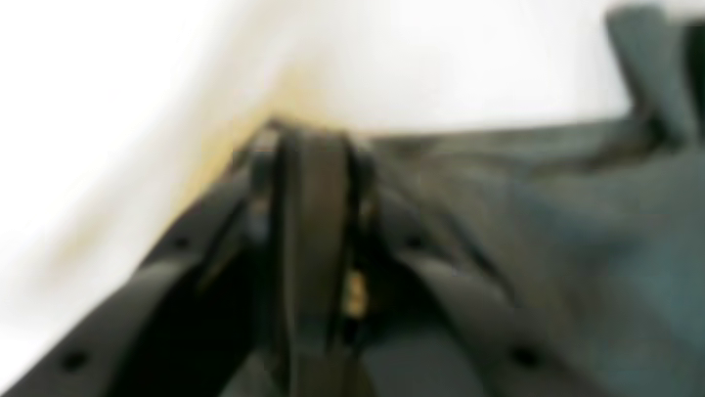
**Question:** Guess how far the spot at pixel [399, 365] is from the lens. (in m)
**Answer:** 0.087 meters

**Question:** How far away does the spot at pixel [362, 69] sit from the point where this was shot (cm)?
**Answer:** 16.6 centimeters

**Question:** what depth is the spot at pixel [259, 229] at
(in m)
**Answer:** 0.095 meters

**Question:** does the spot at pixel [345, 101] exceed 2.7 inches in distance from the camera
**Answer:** Yes

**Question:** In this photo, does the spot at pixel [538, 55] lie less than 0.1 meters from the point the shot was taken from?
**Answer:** No

